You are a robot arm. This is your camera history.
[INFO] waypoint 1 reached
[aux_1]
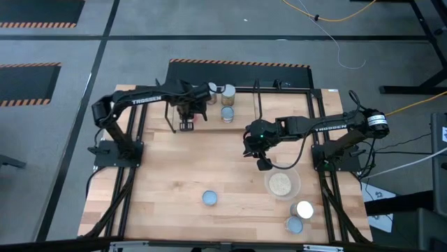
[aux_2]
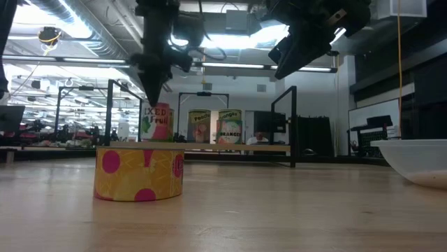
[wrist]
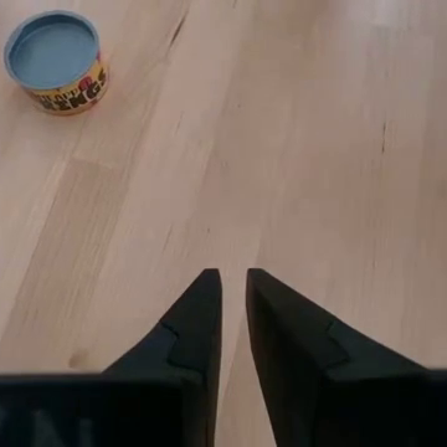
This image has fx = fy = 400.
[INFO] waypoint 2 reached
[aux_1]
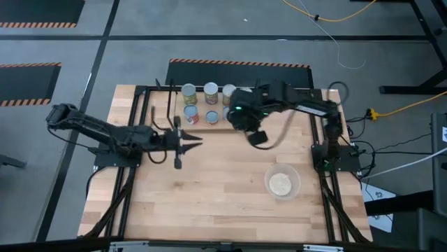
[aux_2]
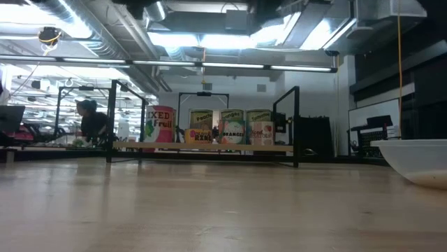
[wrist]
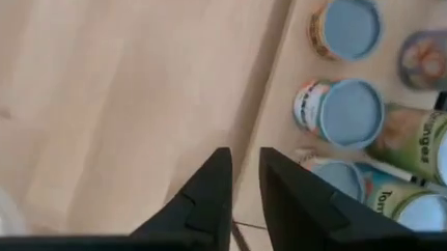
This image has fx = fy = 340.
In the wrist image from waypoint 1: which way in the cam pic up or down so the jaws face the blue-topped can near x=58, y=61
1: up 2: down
1
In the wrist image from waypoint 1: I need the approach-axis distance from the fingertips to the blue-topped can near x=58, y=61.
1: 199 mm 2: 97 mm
1
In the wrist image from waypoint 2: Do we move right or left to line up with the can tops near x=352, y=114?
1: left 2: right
2
